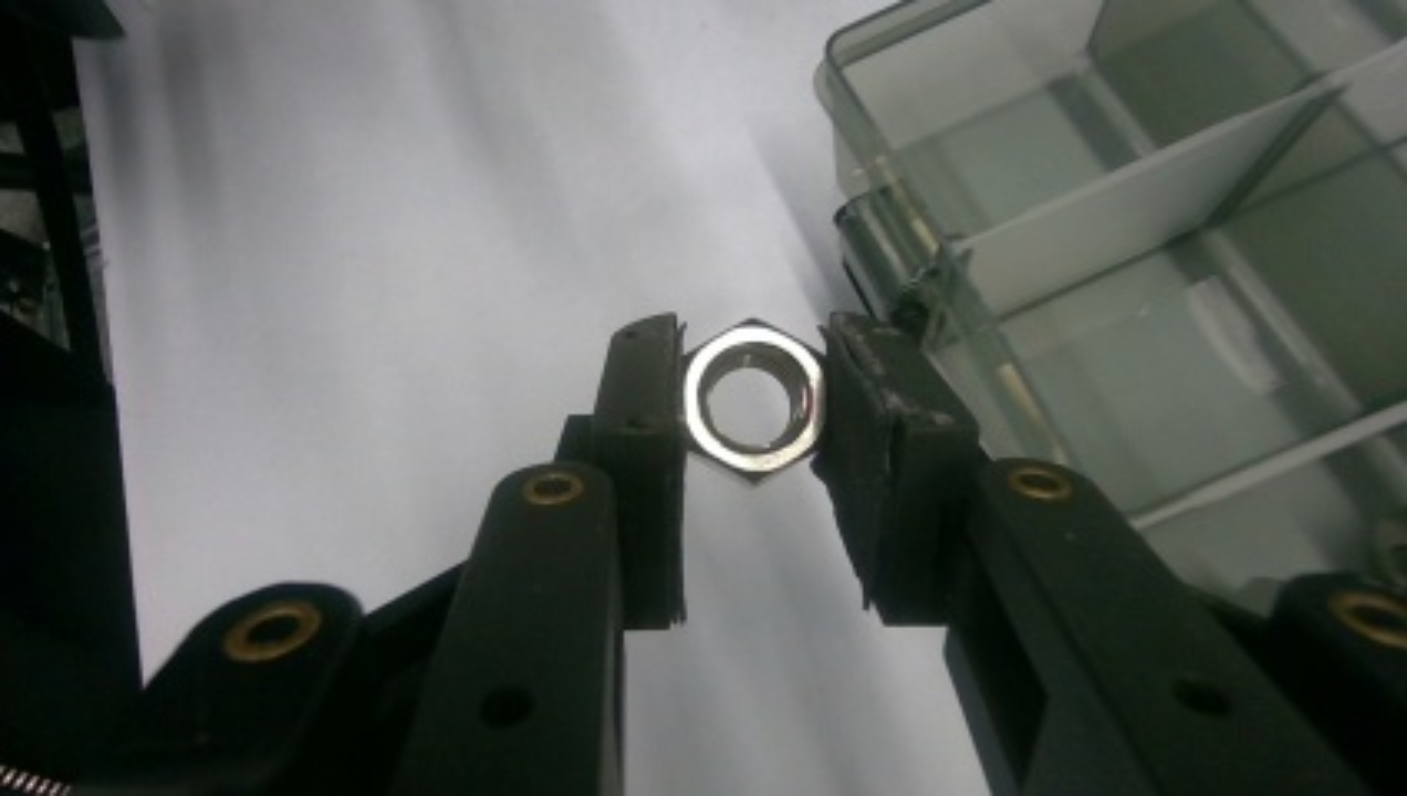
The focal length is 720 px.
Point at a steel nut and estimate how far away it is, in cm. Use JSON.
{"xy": [754, 346], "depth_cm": 9.3}
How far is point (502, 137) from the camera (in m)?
0.193
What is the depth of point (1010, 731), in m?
0.066
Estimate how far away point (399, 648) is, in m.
0.066
